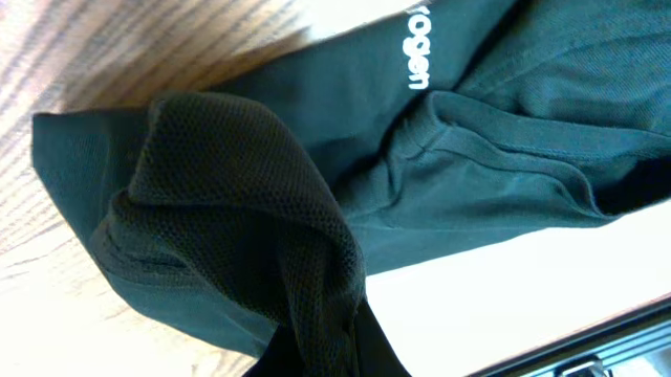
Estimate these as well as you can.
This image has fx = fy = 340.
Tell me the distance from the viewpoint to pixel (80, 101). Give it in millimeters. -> About 163 mm from the camera.
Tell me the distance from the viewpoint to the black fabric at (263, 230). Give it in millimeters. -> About 84 mm from the camera.
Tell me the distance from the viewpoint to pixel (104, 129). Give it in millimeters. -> About 157 mm from the camera.
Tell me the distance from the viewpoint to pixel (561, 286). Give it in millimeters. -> About 303 mm from the camera.
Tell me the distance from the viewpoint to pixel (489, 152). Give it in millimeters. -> About 163 mm from the camera.
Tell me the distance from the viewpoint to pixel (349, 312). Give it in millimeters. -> About 82 mm from the camera.
